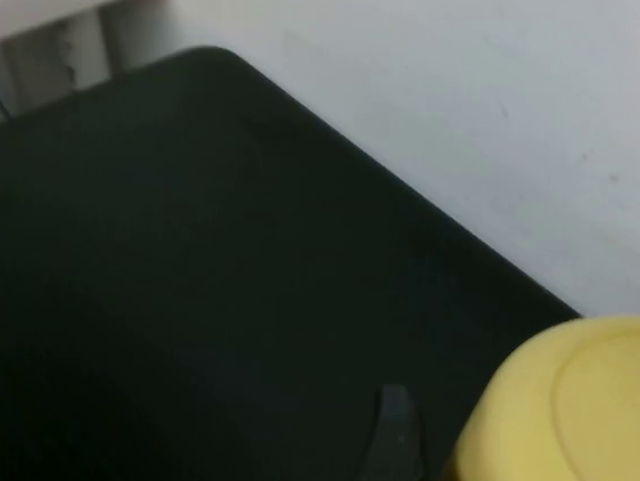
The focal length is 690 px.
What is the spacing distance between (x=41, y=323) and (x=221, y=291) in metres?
0.093

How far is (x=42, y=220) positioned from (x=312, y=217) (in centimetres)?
15.7

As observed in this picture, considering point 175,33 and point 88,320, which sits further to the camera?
point 175,33

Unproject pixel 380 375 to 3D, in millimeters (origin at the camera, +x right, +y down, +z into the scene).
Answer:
(31, 69, 349)

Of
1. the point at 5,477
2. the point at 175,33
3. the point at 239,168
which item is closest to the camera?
the point at 5,477

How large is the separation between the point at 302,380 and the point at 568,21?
0.209 meters

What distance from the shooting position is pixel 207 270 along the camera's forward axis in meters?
0.386

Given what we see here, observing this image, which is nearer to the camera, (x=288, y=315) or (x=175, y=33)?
(x=288, y=315)

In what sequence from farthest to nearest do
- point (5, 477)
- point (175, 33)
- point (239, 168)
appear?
point (175, 33) > point (239, 168) > point (5, 477)

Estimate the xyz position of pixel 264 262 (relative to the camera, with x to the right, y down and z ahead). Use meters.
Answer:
(-0.031, 0.013, 0.391)

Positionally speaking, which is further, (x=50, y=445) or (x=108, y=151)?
(x=108, y=151)

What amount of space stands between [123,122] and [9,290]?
0.466 ft

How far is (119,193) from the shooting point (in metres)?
0.418

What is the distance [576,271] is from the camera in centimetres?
37.7

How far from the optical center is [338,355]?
354 mm

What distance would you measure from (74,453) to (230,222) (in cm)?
15.3

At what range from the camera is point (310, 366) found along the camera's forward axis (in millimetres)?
349

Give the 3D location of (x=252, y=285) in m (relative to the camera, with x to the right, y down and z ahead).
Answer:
(-0.038, 0.025, 0.381)

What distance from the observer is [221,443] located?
12.71 inches

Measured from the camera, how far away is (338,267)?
1.286 ft

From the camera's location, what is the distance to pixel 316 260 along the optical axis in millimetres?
394

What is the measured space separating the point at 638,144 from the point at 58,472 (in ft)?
0.987

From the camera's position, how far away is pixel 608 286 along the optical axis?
0.367 metres
